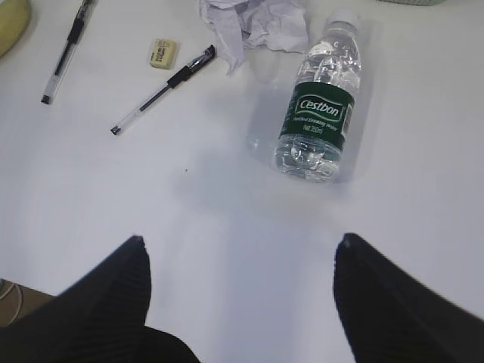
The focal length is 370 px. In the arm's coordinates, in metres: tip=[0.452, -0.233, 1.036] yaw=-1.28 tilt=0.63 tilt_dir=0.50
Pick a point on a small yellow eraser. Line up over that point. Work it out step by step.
Small yellow eraser: at (162, 53)
Going straight down, the gripper lands at: (273, 240)
Gap right in the picture ≈ -0.123 m
Gap up in the picture ≈ 0.211 m
Picture right, in the arm's axes = (cos(yaw), sin(yaw)) = (cos(-1.28), sin(-1.28)) = (0.287, -0.958)
Picture up, in the arm's axes = (-sin(yaw), cos(yaw)) = (0.958, 0.287)
Move = gap right × picture right + gap up × picture up = -0.123 × (0.287, -0.958) + 0.211 × (0.958, 0.287) = (0.167, 0.178) m
Goal = tip + move = (0.452, -0.233) + (0.167, 0.178) = (0.619, -0.055) m
Length of the move = √(0.167² + 0.178²) = 0.244 m
Lined up before the move (within 0.02 m)? 0.244 ≥ 0.02, so no
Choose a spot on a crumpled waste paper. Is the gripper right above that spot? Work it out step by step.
Crumpled waste paper: at (253, 26)
Going straight down, the gripper lands at: (273, 240)
Gap right in the picture ≈ -0.017 m
Gap up in the picture ≈ 0.239 m
Picture right, in the arm's axes = (cos(yaw), sin(yaw)) = (cos(-1.28), sin(-1.28)) = (0.287, -0.958)
Picture up, in the arm's axes = (-sin(yaw), cos(yaw)) = (0.958, 0.287)
Move = gap right × picture right + gap up × picture up = -0.017 × (0.287, -0.958) + 0.239 × (0.958, 0.287) = (0.224, 0.085) m
Goal = tip + move = (0.452, -0.233) + (0.224, 0.085) = (0.676, -0.148) m
Length of the move = √(0.224² + 0.085²) = 0.240 m
Lined up (within 0.02 m)? 0.240 ≥ 0.02, so no
